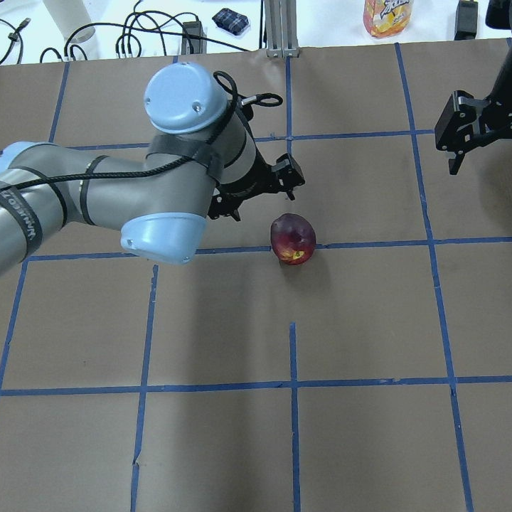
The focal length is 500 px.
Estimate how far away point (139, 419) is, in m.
0.78
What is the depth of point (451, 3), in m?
1.22
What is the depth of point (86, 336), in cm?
83.5
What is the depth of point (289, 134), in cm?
98.7
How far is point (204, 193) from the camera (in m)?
0.50
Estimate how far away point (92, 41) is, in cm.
122.7
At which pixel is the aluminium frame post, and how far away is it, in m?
(281, 38), 1.025 m
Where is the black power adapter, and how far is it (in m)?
(466, 27), 1.137 m
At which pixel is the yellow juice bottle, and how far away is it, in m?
(382, 18), 1.139 m
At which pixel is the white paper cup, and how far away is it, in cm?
(70, 16), 116.9 cm
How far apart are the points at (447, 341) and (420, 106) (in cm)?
47.5
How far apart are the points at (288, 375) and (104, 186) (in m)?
0.44
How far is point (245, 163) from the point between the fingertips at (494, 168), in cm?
28.5
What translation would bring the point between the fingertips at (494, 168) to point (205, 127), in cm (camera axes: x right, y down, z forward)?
-31.4, -3.0, -6.0
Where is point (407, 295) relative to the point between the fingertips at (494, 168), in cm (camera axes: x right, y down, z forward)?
-2.5, 16.5, 28.2
